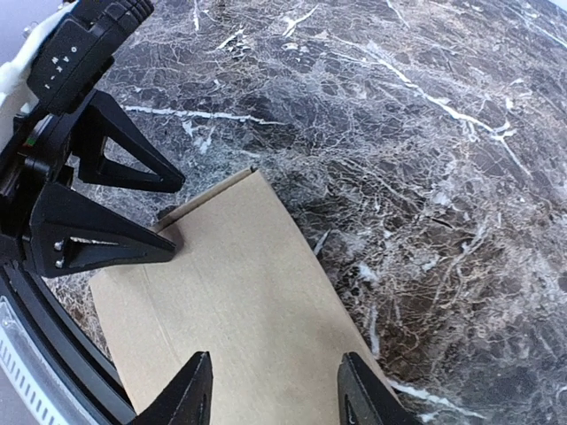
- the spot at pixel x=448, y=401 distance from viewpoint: 15.6 cm
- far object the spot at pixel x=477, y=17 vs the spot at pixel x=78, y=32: The spot at pixel x=477, y=17
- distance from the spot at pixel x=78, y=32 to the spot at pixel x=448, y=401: 27.4 cm
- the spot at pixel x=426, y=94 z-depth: 23.2 cm
